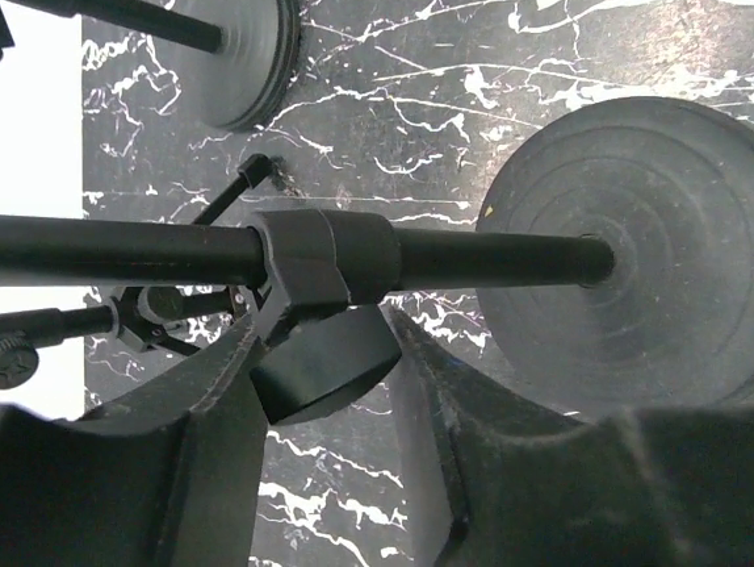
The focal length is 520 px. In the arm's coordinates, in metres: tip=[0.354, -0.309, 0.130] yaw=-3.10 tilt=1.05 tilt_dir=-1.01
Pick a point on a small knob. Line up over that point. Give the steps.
Small knob: at (9, 362)
Going straight down, the gripper lands at: (485, 293)
Error right in the image ≈ -0.139 m
Error up in the image ≈ -0.028 m
Image right, in the arm's axes = (cos(yaw), sin(yaw)) = (cos(-3.10), sin(-3.10)) = (-0.999, -0.042)
Image up, in the arm's axes = (-sin(yaw), cos(yaw)) = (0.042, -0.999)
Move = error right × image right + error up × image up = -0.139 × (-0.999, -0.042) + (-0.028) × (0.042, -0.999) = (0.138, 0.034) m
New position = tip + move = (0.354, -0.309) + (0.138, 0.034) = (0.492, -0.275) m
Length of the move = √(0.138² + 0.034²) = 0.142 m
Lined up before the move (within 0.02 m)? 0.142 ≥ 0.02, so no
